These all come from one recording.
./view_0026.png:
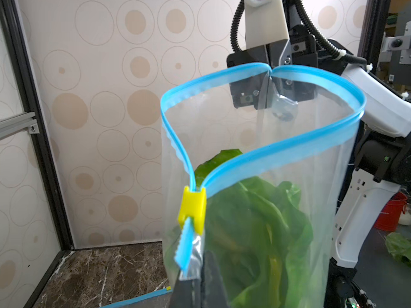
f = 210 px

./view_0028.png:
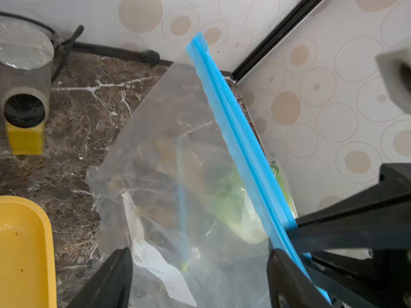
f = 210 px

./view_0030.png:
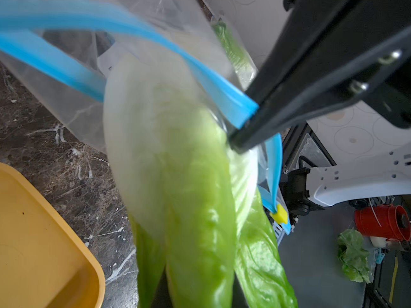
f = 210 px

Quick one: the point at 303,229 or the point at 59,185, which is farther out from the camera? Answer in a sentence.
Of the point at 59,185 and the point at 303,229, the one farther from the camera is the point at 303,229.
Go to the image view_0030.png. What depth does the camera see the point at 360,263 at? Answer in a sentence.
The point at 360,263 has a depth from the camera of 677 millimeters.
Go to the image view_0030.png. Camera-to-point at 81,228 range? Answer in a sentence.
From the lens, the point at 81,228 is about 356 millimeters away.
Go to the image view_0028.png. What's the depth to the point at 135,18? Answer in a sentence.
The point at 135,18 sits 488 millimeters from the camera.
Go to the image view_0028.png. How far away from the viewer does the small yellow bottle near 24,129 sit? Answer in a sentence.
Along the camera's viewing axis, the small yellow bottle near 24,129 is 272 millimeters out.
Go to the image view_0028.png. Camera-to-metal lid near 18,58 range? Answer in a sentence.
Relative to the camera, the metal lid near 18,58 sits at a depth of 238 millimeters.
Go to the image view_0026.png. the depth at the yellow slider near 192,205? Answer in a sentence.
The estimated depth of the yellow slider near 192,205 from the camera is 101 millimeters.
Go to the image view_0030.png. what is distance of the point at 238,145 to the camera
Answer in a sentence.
The point at 238,145 appears at a camera distance of 86 millimeters.
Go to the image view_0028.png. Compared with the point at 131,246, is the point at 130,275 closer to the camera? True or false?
true
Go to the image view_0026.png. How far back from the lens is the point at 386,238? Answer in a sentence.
Seen from the camera, the point at 386,238 lies at a depth of 717 millimeters.
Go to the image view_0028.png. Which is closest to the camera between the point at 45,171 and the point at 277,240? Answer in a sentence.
Between the point at 45,171 and the point at 277,240, the one closer to the camera is the point at 277,240.
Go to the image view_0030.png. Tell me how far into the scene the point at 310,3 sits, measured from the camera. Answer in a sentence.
The distance between the lens and the point at 310,3 is 72 millimeters.
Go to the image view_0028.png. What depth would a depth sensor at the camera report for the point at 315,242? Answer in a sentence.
From the look of it, the point at 315,242 is 120 millimeters from the camera.
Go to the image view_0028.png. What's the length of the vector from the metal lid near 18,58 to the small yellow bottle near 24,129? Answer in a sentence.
The vector from the metal lid near 18,58 to the small yellow bottle near 24,129 has a length of 84 millimeters.
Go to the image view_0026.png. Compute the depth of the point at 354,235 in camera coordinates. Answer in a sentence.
The depth at the point at 354,235 is 454 millimeters.
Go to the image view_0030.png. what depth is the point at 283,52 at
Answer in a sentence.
In camera coordinates, the point at 283,52 has a depth of 77 millimeters.
